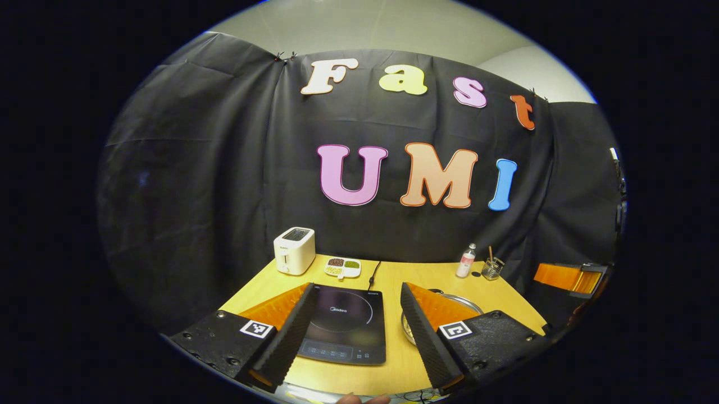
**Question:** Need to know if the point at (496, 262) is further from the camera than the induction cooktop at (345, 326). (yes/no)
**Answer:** yes

